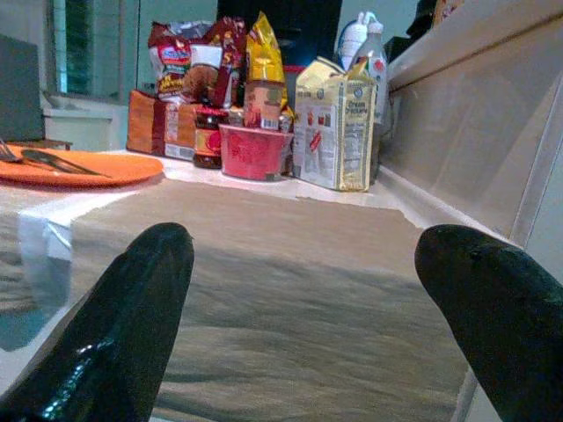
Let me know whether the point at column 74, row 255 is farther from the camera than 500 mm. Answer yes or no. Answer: No
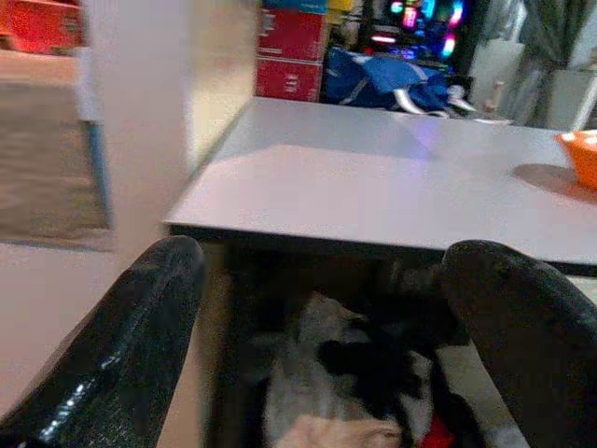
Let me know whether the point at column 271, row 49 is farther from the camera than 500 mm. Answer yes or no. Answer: Yes
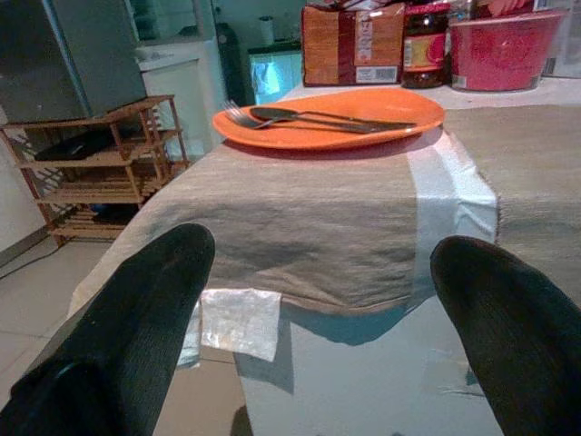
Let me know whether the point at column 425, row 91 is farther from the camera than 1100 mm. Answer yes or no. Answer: No
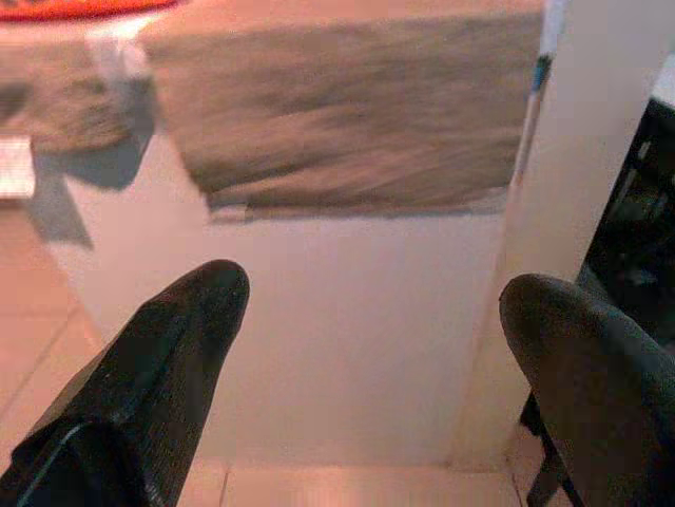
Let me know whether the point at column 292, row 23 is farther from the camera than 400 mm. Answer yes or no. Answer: No
